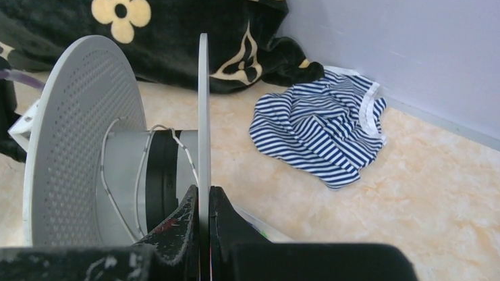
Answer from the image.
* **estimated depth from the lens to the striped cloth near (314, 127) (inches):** 20.1
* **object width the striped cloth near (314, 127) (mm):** 217
